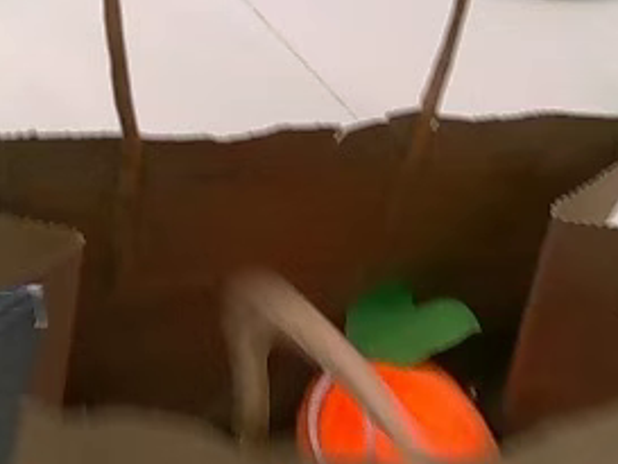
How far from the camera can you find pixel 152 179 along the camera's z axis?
231 millimetres

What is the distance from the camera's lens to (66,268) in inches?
7.22

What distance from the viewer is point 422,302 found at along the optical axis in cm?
28.7

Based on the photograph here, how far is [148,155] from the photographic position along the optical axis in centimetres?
22.6

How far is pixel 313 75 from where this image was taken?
21.55 inches

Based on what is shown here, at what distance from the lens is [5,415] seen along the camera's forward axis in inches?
3.41

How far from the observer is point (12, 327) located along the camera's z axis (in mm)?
90

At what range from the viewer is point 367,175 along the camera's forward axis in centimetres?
25.3
